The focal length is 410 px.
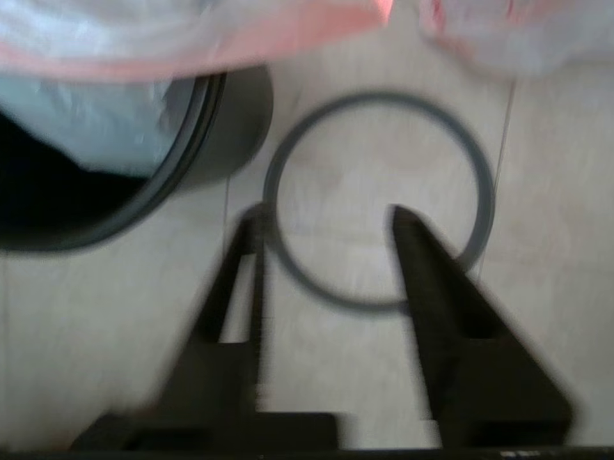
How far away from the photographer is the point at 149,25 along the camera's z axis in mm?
195

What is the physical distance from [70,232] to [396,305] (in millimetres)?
349

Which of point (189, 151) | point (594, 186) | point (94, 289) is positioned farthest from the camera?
point (94, 289)

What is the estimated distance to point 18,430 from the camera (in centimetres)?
57.3

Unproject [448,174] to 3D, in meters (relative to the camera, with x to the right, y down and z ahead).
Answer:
(0.151, -0.059, 0.438)

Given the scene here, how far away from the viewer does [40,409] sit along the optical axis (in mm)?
560

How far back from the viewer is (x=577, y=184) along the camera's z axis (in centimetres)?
42.2

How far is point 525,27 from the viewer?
0.934 ft

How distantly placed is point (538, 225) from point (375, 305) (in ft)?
0.64

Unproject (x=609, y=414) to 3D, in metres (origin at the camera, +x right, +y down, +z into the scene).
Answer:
(0.345, 0.211, 0.463)

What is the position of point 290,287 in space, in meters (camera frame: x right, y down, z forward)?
(-0.020, 0.068, 0.484)

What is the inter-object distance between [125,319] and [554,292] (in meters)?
0.51

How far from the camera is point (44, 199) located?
0.29 metres

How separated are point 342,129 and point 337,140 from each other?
0.01m

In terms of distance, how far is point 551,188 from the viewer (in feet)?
1.40

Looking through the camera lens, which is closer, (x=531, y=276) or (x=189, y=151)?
(x=189, y=151)

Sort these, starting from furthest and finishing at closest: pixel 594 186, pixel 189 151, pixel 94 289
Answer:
pixel 94 289, pixel 594 186, pixel 189 151

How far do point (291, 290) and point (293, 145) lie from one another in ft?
0.55

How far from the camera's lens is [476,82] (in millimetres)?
416

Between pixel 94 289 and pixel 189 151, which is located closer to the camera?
pixel 189 151

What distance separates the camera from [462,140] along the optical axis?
426 mm

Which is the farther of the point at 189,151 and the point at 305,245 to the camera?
the point at 305,245

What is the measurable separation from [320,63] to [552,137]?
0.822ft
